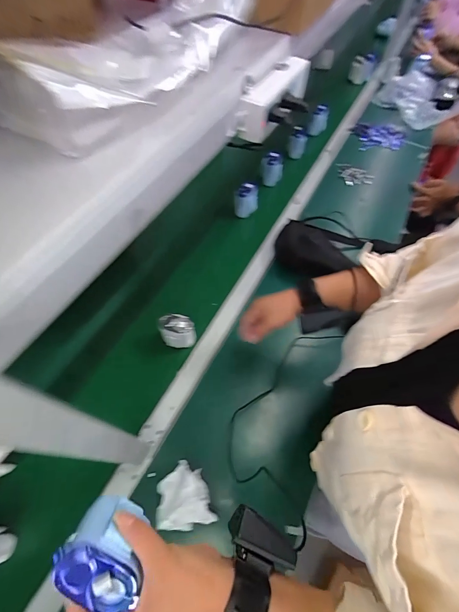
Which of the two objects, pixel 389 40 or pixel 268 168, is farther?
pixel 389 40

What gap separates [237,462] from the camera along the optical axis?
1.972 ft

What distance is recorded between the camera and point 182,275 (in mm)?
829

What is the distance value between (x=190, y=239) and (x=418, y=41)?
63.15 inches

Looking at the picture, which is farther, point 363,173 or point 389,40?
point 389,40

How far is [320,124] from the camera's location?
1.100 metres

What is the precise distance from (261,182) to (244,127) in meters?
0.603

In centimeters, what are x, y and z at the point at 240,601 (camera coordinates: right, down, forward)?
(1.0, 25.2, 24.1)

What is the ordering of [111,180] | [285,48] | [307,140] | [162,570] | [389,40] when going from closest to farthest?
[162,570] < [111,180] < [285,48] < [307,140] < [389,40]

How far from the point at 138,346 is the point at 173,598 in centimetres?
47.4

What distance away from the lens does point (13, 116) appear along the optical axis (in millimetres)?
279

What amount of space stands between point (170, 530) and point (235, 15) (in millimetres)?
762

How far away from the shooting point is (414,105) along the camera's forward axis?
1.200 m

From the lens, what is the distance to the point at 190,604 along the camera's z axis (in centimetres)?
23.5

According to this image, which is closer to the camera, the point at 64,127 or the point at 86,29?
the point at 64,127

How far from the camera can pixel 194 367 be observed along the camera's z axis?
658mm

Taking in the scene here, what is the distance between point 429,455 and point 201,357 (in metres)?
0.532

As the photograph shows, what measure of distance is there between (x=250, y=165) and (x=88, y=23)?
581 mm

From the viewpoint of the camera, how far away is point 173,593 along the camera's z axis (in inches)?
9.26

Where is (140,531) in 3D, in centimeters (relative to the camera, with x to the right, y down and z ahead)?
(-7.8, 19.8, 25.2)

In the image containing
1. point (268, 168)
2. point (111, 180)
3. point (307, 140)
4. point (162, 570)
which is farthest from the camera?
point (307, 140)

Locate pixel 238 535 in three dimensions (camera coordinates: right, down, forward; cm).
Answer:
(0.9, 22.0, 27.2)

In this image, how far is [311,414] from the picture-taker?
625mm
